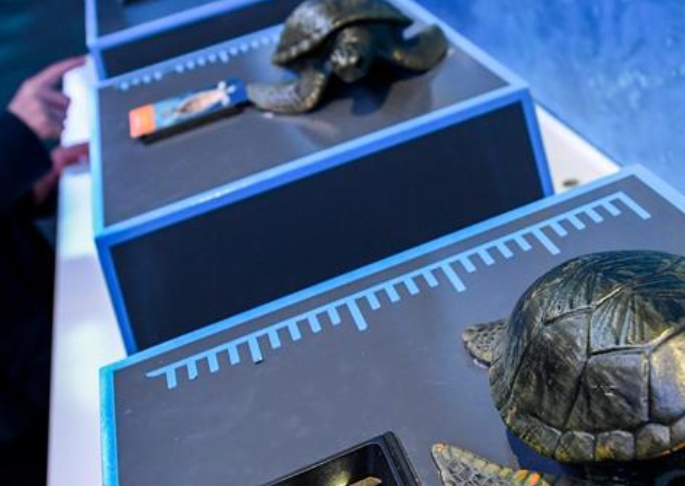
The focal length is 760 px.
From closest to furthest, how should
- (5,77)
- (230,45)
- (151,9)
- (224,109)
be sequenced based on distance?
(224,109) < (230,45) < (151,9) < (5,77)

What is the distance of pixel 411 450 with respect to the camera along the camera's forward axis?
584mm

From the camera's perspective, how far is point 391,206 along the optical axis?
0.97 metres

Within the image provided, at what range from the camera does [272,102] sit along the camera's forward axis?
1.06m

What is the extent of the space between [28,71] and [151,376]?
3463mm

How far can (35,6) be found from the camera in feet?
15.1

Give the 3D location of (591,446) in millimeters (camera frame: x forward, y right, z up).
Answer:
(490, 161, -132)

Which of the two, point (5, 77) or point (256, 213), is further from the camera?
point (5, 77)

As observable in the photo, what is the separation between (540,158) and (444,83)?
0.54ft

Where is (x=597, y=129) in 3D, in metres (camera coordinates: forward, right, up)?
(1.34, 0.45, 0.20)

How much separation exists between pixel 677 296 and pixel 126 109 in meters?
0.92

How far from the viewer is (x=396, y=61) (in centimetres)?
106

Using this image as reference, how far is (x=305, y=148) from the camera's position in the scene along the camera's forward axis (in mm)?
959

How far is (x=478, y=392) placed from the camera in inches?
24.6

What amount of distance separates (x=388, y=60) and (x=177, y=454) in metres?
0.64

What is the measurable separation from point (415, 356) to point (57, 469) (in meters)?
0.51

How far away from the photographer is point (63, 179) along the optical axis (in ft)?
5.01

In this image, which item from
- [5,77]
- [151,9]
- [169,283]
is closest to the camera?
[169,283]

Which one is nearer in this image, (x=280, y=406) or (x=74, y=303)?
(x=280, y=406)

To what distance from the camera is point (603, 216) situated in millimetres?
776

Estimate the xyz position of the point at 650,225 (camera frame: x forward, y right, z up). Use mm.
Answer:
(743, 301, 17)

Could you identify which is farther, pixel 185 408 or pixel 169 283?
pixel 169 283

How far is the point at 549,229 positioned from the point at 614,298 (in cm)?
27
